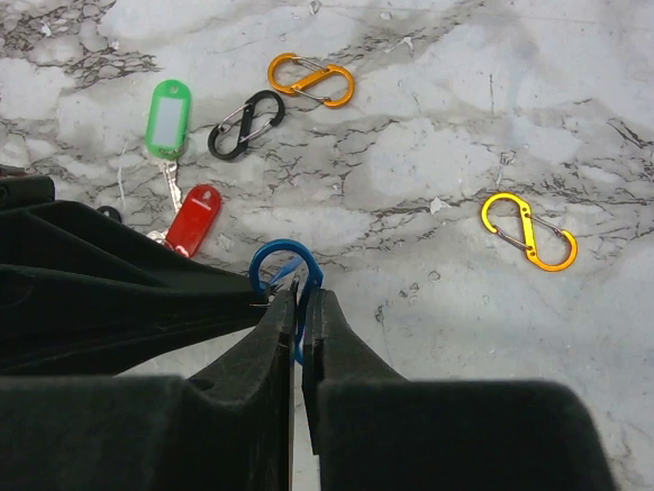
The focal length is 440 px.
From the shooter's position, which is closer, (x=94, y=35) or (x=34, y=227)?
(x=34, y=227)

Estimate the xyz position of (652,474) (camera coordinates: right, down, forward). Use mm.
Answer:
(157, 110, 212)

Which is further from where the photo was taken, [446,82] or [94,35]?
[94,35]

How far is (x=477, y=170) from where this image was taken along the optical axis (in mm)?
231

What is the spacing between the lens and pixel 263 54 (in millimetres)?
257

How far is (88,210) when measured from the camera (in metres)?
0.153

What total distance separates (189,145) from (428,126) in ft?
0.463

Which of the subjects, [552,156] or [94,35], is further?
[94,35]

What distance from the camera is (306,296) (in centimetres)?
13.5

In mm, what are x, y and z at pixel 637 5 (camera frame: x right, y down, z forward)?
(153, -119, 216)

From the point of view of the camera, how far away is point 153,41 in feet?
0.897

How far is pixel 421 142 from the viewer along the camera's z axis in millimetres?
237

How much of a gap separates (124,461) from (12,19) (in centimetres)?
37.4

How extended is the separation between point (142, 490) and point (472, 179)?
22.7 cm

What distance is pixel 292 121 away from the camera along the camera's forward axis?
25.3 centimetres

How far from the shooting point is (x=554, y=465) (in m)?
0.031

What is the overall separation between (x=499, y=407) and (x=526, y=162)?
22.0 centimetres

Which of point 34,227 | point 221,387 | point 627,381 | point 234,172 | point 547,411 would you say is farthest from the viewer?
point 234,172

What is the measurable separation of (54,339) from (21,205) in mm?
53

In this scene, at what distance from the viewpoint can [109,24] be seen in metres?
0.280

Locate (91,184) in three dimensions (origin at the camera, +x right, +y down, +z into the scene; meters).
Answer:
(-0.151, -0.039, 0.282)

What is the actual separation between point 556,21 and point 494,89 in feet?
0.147

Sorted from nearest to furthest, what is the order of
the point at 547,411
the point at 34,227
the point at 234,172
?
the point at 547,411 → the point at 34,227 → the point at 234,172
